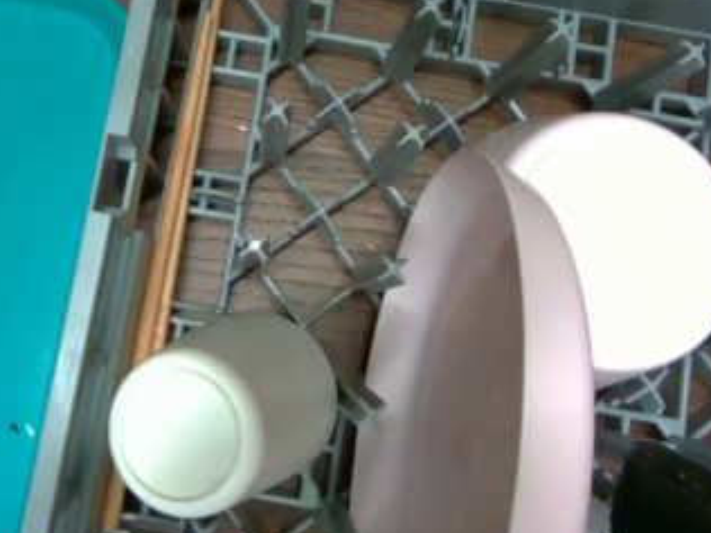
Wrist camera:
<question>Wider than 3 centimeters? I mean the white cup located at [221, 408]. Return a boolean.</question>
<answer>True</answer>
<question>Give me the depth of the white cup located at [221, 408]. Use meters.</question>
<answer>That's 0.245 meters.</answer>
